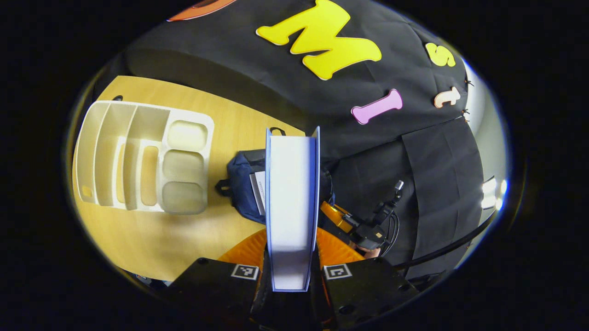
1. Checking: how far is the spot at (351, 168) from my camera right now in centimeters?
Its depth is about 95.4 cm.
2. Distance of the spot at (210, 244) from camera < 60 cm? Reply YES or NO.
YES
3. Can you tell me whether the spot at (185, 188) or the spot at (191, 219) is closer to the camera?
The spot at (185, 188), it seems.
4. The spot at (343, 153) and the spot at (228, 65): which of them is farther from the lens?
The spot at (343, 153) is the more distant one.
5. At what distance from the camera does the spot at (294, 151) appear in centimeters?
Somewhere near 10.5 cm.
